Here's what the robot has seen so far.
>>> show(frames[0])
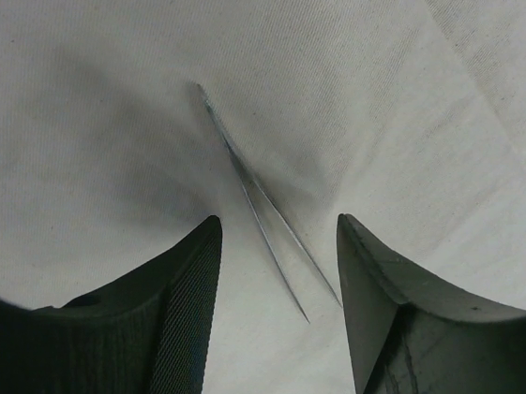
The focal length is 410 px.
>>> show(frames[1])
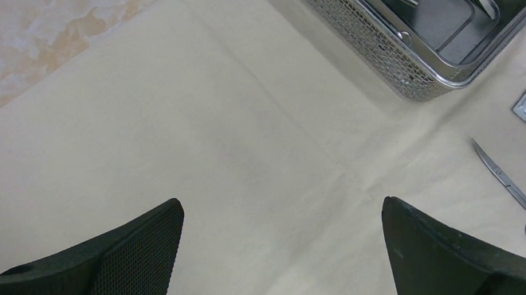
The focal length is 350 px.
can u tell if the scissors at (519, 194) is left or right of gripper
right

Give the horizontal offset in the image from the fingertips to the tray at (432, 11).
right: 17.5 cm

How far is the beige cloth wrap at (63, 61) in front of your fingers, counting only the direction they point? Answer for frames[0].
0.9 cm

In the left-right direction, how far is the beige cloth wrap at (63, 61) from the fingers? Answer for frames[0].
left: 5.7 cm

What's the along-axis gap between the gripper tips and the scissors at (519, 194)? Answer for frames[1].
13.2 cm

